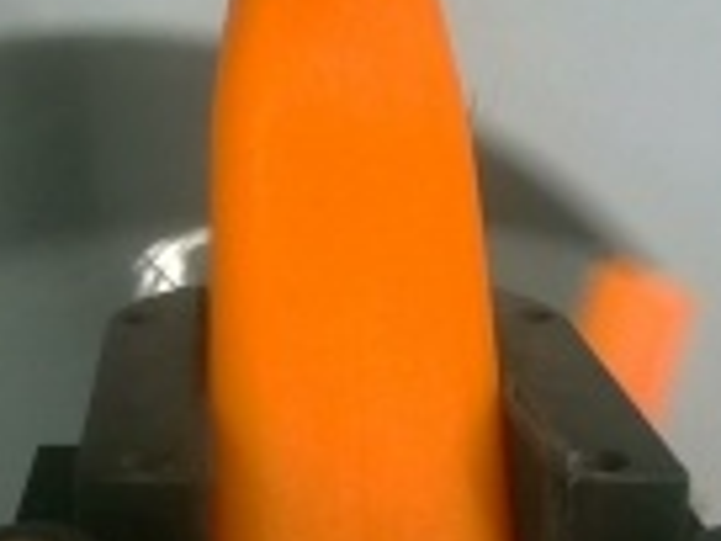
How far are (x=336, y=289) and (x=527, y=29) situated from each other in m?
0.14

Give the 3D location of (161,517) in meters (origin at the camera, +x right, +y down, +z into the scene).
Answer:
(-0.013, 0.016, 0.075)

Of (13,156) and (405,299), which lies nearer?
(405,299)

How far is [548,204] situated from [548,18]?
0.04 metres

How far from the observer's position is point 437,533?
0.08 meters

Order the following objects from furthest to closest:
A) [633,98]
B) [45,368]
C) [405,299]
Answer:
[633,98], [45,368], [405,299]

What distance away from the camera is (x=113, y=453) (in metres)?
0.08

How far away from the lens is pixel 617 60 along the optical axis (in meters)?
0.22

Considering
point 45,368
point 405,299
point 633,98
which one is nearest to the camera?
point 405,299

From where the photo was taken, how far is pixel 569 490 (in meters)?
0.08

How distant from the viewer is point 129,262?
0.20m

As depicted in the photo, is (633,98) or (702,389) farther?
(633,98)

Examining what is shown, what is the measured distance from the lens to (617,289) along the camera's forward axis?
0.20 m

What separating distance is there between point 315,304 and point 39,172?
0.12 metres

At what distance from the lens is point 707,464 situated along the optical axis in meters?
0.18

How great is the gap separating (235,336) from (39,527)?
25 mm

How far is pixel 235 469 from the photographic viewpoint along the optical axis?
8.5 centimetres

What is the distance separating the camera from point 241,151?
10.2cm

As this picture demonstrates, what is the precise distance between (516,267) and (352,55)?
0.316 feet

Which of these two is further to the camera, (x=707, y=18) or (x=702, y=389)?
(x=707, y=18)

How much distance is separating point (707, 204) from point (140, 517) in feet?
0.50

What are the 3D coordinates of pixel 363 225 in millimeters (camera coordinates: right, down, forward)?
(0, -4, 96)

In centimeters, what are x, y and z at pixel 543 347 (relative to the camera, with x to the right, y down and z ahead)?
(1.5, 0.6, 9.8)
